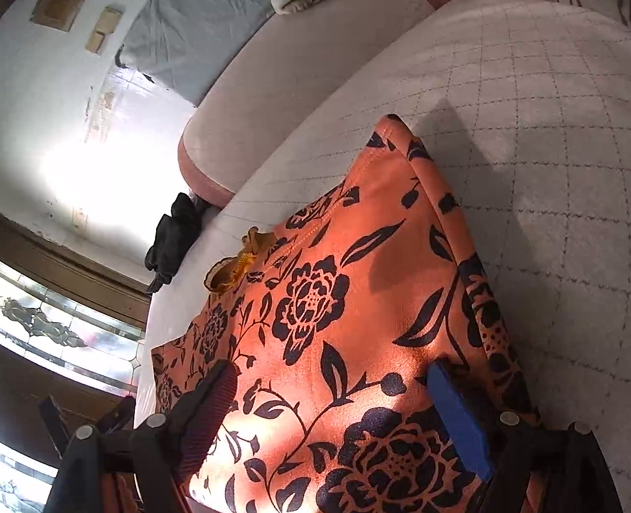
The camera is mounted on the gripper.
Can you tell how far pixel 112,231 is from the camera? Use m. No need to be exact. 1.13 m.
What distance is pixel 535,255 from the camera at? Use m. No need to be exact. 0.11 m.
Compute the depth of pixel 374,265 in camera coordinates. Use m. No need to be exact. 0.15 m.
